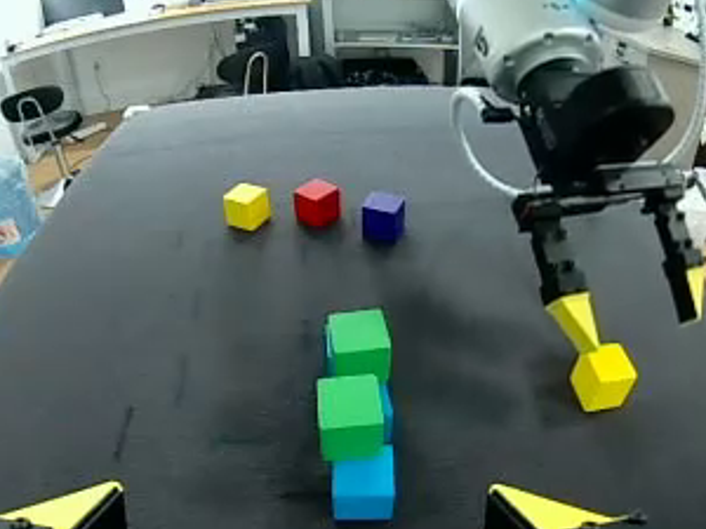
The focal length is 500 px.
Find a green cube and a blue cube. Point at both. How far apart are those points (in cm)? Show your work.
Green cube: at (351, 407), depth ≈ 23.2 cm
Blue cube: at (365, 478), depth ≈ 23.3 cm
Offset across the image ≈ 3.7 cm
Depth offset = 23.3 − 23.2 = 0.1 cm
Total distance = √(offset across the image² + depth offset²) = √(3.7² + 0.1²) = 3.7 cm
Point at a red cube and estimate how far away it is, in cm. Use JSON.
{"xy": [318, 201], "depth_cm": 43.1}
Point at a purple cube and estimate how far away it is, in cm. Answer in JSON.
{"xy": [382, 208], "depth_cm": 41.1}
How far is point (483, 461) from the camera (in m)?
0.265
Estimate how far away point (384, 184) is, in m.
0.504
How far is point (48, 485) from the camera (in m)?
0.270
